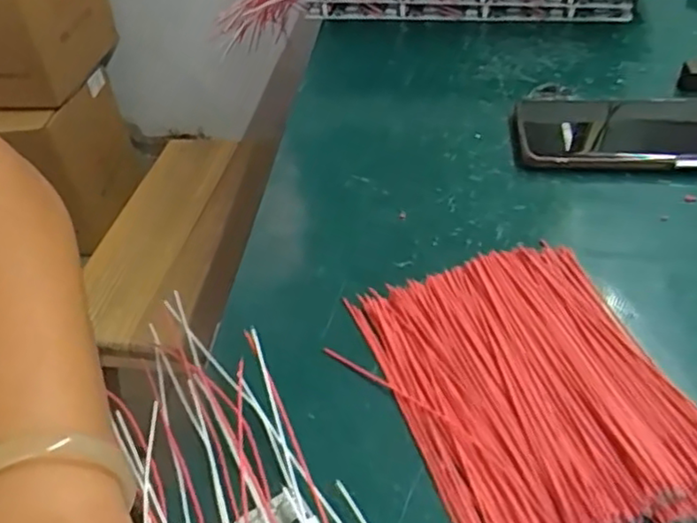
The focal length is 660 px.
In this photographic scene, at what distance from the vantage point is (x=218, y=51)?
1.478 meters

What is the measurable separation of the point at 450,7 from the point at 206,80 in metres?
1.042

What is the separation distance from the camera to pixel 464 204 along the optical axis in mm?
412

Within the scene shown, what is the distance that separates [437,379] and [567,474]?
0.069 meters

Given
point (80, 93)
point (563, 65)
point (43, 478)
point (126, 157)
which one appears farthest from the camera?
point (126, 157)

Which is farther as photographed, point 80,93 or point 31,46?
point 80,93

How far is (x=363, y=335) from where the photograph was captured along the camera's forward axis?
1.096ft

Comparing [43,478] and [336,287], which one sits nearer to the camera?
[43,478]

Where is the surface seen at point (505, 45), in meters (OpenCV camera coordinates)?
(0.132, -0.182, 0.555)

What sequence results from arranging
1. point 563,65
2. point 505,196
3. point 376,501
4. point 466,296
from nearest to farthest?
point 376,501, point 466,296, point 505,196, point 563,65

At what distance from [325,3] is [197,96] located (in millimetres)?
1014

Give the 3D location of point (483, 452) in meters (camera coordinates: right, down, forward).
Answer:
(0.057, 0.080, 0.284)

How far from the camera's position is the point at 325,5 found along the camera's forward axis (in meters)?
0.620

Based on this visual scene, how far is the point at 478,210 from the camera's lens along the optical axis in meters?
0.406

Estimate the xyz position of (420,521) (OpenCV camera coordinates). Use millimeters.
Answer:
(29, 104, 270)

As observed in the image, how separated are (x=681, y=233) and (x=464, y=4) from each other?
310mm

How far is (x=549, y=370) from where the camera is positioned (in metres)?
0.307

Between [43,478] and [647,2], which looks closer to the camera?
[43,478]

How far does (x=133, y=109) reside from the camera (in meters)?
1.634

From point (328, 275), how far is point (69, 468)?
0.182 meters

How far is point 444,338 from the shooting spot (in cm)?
32.6

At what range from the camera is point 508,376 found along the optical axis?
12.11 inches

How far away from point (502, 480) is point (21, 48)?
1268 mm
